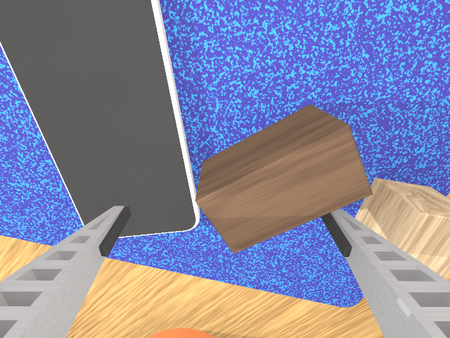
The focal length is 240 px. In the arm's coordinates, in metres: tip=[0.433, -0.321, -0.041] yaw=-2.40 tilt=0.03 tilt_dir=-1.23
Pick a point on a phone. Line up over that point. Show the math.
Phone: at (105, 106)
Spot straight below the gripper: (224, 179)
Error right in the picture ≈ -0.056 m
Error up in the picture ≈ 0.044 m
Picture right, in the arm's axes = (cos(yaw), sin(yaw)) = (cos(-2.40), sin(-2.40)) = (-0.737, -0.675)
Picture up, in the arm's axes = (-sin(yaw), cos(yaw)) = (0.675, -0.737)
Move = error right × picture right + error up × picture up = -0.056 × (-0.737, -0.675) + 0.044 × (0.675, -0.737) = (0.071, 0.005) m
Goal = tip + move = (0.433, -0.321) + (0.071, 0.005) = (0.504, -0.316) m
Length of the move = √(0.071² + 0.005²) = 0.071 m
Lined up to begin with (within 0.02 m)? 0.071 ≥ 0.02, so no
